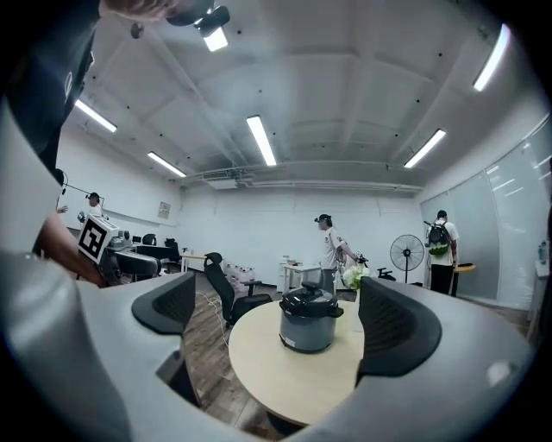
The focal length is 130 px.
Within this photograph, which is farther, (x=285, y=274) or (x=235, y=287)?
(x=235, y=287)

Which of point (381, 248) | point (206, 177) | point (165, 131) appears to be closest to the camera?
point (165, 131)

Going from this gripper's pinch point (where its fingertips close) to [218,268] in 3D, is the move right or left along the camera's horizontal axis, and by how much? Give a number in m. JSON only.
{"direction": "left", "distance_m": 0.732}

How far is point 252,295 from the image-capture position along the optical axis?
1.63 m

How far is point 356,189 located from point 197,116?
14.778 feet

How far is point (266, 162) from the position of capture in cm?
263.0

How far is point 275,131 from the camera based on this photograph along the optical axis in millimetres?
2796

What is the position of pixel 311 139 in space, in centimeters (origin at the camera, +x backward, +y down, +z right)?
(-297.4, -195.4, 95.1)

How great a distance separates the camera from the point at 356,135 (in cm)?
265.6

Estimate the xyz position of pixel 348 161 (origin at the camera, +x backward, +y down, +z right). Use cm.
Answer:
(-260.0, -123.4, 168.8)

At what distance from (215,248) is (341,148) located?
4.81 meters

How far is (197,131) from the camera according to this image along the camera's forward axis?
253.8 centimetres

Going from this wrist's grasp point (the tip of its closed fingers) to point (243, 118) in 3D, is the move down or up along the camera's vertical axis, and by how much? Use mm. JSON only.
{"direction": "up", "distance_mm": 2174}

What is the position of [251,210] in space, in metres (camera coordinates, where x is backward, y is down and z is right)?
(-4.013, -0.191, -0.713)

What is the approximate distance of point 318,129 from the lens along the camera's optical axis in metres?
2.67

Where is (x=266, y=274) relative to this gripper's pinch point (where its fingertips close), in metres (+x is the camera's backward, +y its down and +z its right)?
(-3.292, 1.530, -0.196)

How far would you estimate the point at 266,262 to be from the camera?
11.408ft

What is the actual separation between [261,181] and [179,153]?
266.3 centimetres

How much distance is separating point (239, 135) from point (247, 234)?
270.3 cm

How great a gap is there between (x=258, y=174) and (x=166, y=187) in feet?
11.99

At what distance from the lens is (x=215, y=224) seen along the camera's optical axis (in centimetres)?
419.3

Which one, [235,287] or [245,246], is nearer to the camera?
[235,287]

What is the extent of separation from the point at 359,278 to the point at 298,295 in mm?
321

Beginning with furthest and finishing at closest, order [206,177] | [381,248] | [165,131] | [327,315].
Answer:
[206,177] > [381,248] > [165,131] > [327,315]

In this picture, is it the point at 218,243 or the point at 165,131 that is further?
the point at 218,243

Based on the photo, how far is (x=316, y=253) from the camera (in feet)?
10.69

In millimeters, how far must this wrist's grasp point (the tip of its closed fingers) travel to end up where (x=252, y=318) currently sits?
808
